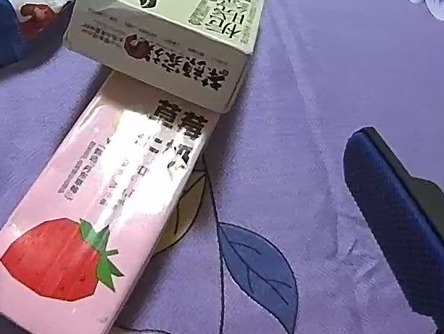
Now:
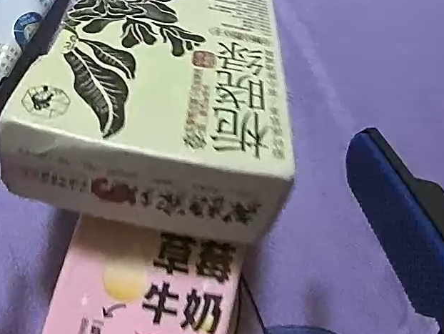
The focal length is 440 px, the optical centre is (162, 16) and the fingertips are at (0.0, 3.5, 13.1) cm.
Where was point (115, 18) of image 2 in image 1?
out of view
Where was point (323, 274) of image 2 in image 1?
[270, 196]
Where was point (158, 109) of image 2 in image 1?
[176, 6]
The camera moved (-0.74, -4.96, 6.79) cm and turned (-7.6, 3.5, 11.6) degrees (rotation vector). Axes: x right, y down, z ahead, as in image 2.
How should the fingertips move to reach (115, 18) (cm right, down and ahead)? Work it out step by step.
Same point in image 1: out of view, so can't triangulate
Estimated depth ≈ 13.8 cm
Right of the camera = (x − centre x) × depth ÷ focal length = (115 − 162) × 13.8 ÷ 440 = -1.5 cm
Down from the camera = (y − centre y) × depth ÷ focal length = (18 − 16) × 13.8 ÷ 440 = 0.1 cm
From the fingertips = (right, down, depth) − fingertips = (-1.5, 0.1, 13.8) − (0.0, 3.5, 13.1) = (-1.5, -3.4, 0.7) cm
Would the fingertips close on that exact spot? no
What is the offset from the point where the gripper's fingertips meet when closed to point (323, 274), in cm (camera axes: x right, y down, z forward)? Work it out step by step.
Same point in image 1: (270, 196)
Lens distortion: too large to triangulate
Estimated depth ≈ 13.8 cm
Right of the camera ≈ 6.1 cm
Down from the camera ≈ 9.8 cm
From the fingertips = (right, down, depth) − fingertips = (6.1, 9.8, 13.8) − (0.0, 3.5, 13.1) = (6.1, 6.3, 0.7) cm
Would the fingertips close on that exact spot? no
